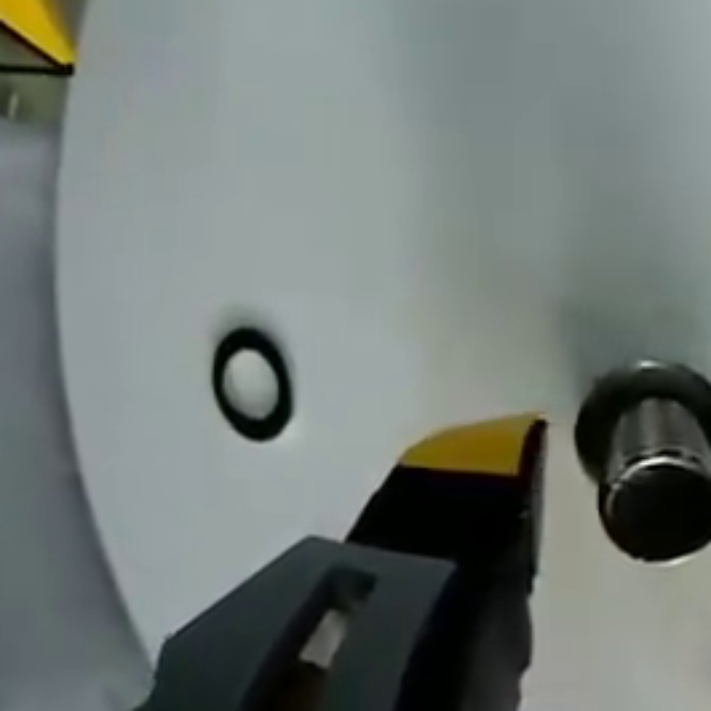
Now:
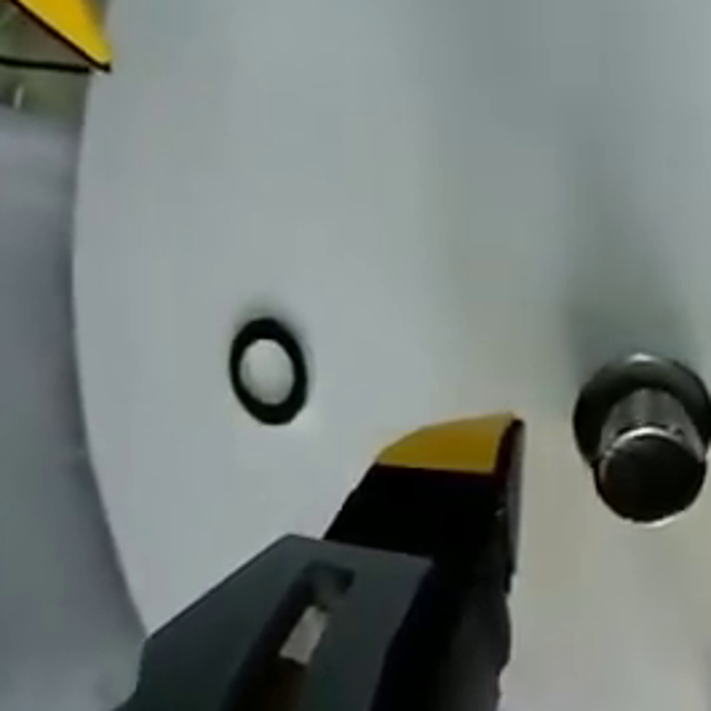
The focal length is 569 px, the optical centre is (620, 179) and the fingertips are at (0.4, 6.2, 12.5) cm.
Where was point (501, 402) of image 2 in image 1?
[511, 407]
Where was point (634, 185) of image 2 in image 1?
[634, 178]
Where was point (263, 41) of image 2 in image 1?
[241, 35]
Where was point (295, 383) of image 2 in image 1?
[280, 396]
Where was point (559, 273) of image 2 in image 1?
[556, 275]
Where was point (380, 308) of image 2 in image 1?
[366, 315]
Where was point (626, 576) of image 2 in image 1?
[638, 596]
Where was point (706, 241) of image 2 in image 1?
out of view
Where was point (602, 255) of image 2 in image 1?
[601, 254]
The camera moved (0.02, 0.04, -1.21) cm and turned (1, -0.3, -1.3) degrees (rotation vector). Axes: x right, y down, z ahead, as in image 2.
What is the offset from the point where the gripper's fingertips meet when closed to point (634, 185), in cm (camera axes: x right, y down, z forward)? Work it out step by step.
In image 1: (634, 178)
Lens distortion: small
Corrected for the turn = (634, 178) rotated by (-1, 0.3, 1.3) degrees = (637, 188)
Disparity in x = 637 - 634 = 3 px, too small to triangulate
Depth by eye: about 16.4 cm
Right of the camera = (x - centre x) * depth / focal length = (634 - 620) * 16.4 / 569 = 0.4 cm
Down from the camera = (y - centre y) * depth / focal length = (185 - 179) * 16.4 / 569 = 0.2 cm
From the fingertips = (right, down, depth) - fingertips = (0.4, 0.2, 16.4) - (0.4, 6.2, 12.5) = (0.0, -6.0, 3.9) cm
Between the fingers? no
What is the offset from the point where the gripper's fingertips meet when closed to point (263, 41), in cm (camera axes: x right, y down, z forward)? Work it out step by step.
In image 1: (241, 35)
Lens distortion: too large to triangulate
Depth by eye: about 18.5 cm
Right of the camera: about -13.9 cm
Down from the camera: about -5.4 cm
From the fingertips = (right, down, depth) - fingertips = (-13.9, -5.4, 18.5) - (0.4, 6.2, 12.5) = (-14.3, -11.6, 6.0) cm
Between the fingers? no
